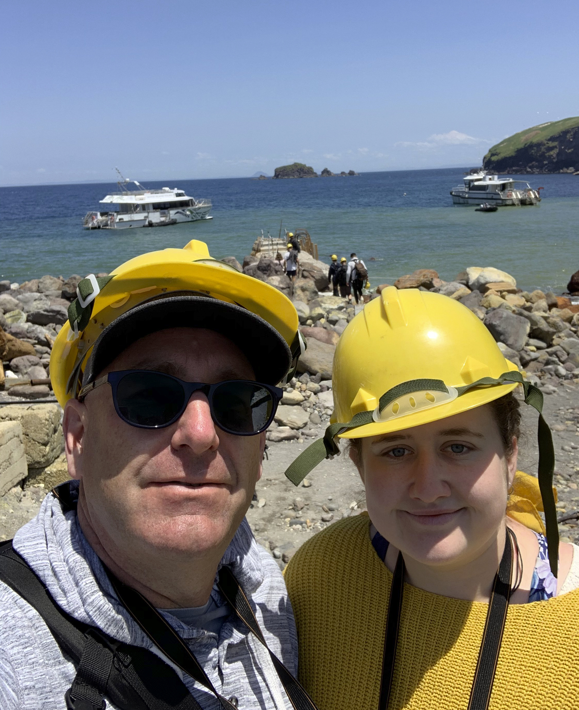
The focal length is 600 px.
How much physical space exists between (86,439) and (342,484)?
5.11 m

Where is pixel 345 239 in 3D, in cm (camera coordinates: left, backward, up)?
(-415, -4494, 863)

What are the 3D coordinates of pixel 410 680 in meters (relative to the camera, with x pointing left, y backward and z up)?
(-0.38, -1.91, -1.03)

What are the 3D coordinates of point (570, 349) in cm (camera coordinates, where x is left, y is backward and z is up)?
(-560, -1205, 11)

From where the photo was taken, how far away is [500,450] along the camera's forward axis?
6.29 ft

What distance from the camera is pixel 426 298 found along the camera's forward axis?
213cm

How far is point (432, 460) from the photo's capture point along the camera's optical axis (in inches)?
72.0

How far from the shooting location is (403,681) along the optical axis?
1.92m

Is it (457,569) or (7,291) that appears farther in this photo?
(7,291)

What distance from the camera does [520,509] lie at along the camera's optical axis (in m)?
2.51

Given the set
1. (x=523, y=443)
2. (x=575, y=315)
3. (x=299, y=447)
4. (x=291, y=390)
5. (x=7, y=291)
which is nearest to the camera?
(x=523, y=443)

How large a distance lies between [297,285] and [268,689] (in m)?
18.4

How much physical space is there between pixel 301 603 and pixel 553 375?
9.59 metres

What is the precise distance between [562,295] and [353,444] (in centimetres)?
2333

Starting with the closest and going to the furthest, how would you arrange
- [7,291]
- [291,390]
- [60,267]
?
[291,390], [7,291], [60,267]

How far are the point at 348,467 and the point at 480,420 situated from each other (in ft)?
16.8

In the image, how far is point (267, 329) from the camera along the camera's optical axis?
1779 mm

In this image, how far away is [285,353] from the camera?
189 centimetres

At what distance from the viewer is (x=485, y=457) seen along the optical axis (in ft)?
6.06

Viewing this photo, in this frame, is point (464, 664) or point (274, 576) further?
point (274, 576)

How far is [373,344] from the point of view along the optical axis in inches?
81.1

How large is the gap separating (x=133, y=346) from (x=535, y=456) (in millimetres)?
6121

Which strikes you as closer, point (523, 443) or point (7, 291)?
point (523, 443)
